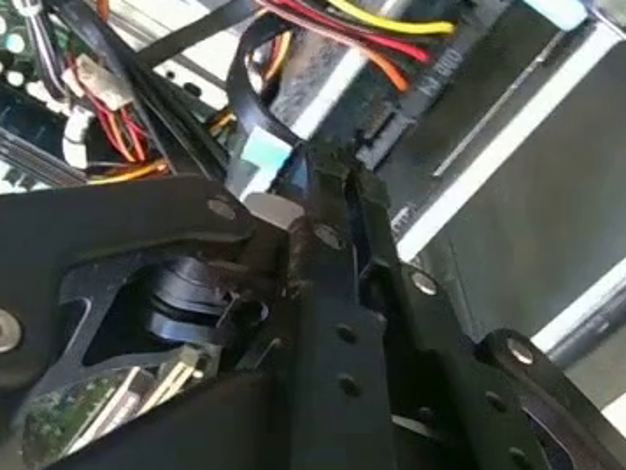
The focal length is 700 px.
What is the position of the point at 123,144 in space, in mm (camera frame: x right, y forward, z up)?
(-72, 263, 34)

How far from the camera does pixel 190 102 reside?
1.015 ft

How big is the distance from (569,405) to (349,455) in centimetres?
5.1

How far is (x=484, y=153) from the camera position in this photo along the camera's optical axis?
0.535 feet

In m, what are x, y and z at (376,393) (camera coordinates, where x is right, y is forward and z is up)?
(0.007, 0.082, -0.019)

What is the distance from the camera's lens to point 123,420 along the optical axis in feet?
1.032

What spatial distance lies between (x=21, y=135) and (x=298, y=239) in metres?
0.203

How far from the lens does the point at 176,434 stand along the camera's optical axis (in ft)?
0.236

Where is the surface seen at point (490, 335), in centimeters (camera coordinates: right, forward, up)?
(3.0, 11.8, -1.7)

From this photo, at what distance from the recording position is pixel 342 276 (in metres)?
0.110

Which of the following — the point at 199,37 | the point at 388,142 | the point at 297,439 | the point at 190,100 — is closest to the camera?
the point at 297,439

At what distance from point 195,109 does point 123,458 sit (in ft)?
0.838

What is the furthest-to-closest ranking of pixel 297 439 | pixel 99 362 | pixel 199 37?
pixel 199 37 → pixel 99 362 → pixel 297 439

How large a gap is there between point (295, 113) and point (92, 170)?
0.374 feet

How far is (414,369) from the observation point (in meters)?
0.104

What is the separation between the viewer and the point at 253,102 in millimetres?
161

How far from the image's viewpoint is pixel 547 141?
0.260 metres

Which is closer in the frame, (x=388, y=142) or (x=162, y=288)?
(x=162, y=288)

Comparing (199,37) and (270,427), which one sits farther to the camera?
(199,37)

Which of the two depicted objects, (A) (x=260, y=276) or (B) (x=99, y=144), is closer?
(A) (x=260, y=276)

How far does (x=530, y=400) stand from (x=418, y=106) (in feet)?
0.219

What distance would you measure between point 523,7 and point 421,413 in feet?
0.303

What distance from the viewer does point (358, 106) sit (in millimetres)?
164
